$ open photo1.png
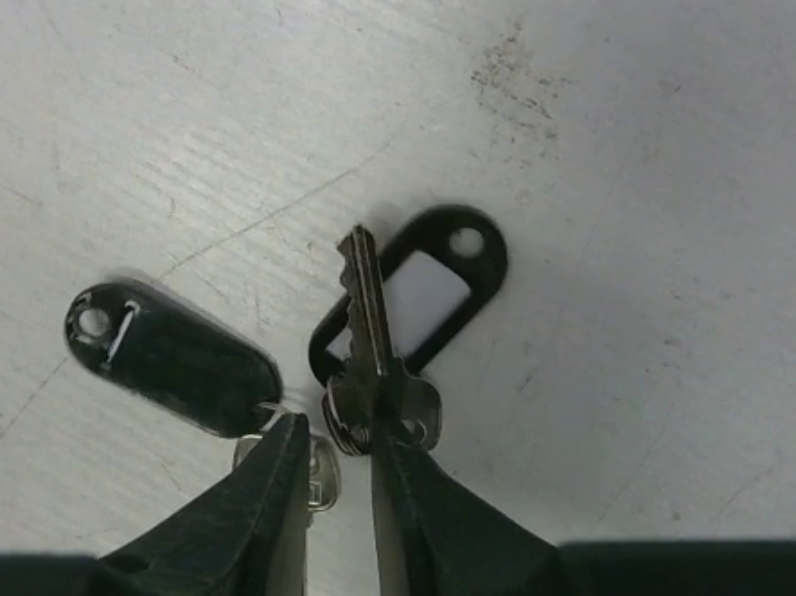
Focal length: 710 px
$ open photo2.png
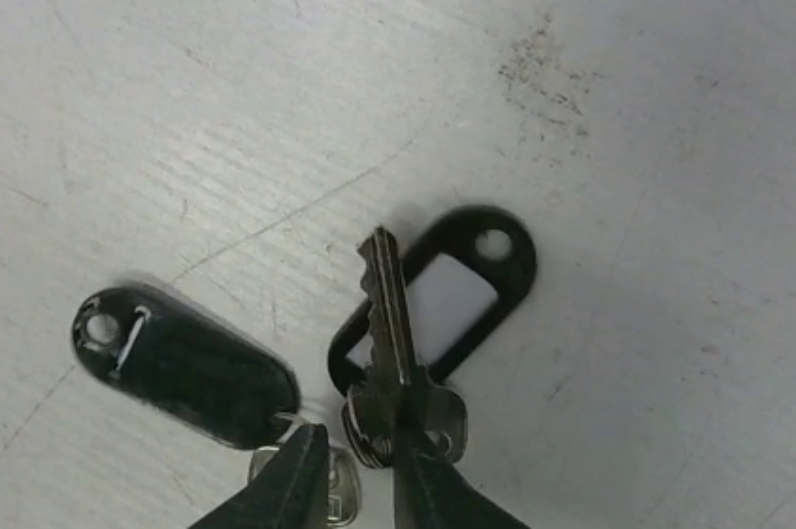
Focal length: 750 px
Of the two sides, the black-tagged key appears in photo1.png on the left.
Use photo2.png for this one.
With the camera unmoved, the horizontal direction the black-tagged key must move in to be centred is right.
